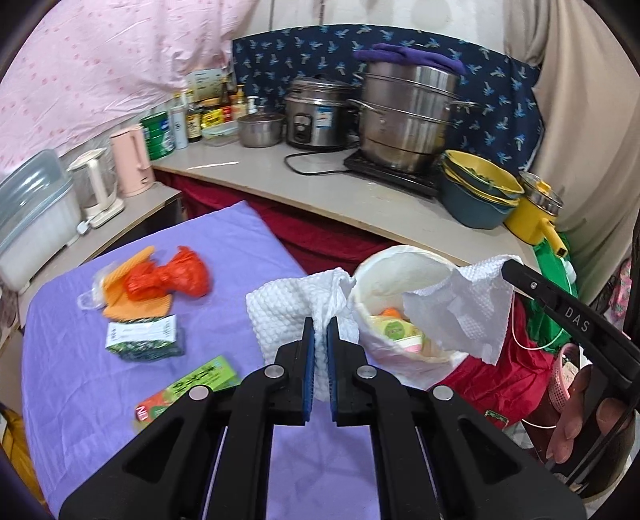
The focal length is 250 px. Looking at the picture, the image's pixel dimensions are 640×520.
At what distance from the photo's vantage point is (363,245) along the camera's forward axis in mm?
605

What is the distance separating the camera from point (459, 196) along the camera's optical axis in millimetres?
514

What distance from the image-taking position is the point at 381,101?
0.513 meters

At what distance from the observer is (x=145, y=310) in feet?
1.058

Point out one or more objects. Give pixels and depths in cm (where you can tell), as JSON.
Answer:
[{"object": "green-and-white carton", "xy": [142, 338], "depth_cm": 26.0}, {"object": "lidded white box", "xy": [28, 224]}, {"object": "orange plastic bag", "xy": [168, 278], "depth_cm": 32.2}, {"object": "white-lined trash bin", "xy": [400, 272], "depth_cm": 50.0}, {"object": "crumpled white paper towel", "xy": [284, 308], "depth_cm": 13.1}, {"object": "green box", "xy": [188, 386]}]

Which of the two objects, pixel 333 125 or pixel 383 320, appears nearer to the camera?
pixel 383 320

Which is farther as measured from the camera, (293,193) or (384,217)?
(293,193)

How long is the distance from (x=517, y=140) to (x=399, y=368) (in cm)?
81.9

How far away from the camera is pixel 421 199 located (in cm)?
61.5

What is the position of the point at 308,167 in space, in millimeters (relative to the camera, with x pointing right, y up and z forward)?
(-37, 274, 695)

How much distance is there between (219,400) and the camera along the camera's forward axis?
0.063m

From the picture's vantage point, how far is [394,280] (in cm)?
51.3

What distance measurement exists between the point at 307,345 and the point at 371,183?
628 millimetres

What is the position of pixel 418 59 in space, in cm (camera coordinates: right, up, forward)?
(21.6, 44.4, 37.9)

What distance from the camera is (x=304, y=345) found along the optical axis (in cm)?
9.1

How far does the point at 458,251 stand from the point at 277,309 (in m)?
0.457

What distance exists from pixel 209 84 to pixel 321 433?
4.491ft

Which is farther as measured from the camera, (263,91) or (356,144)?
(263,91)
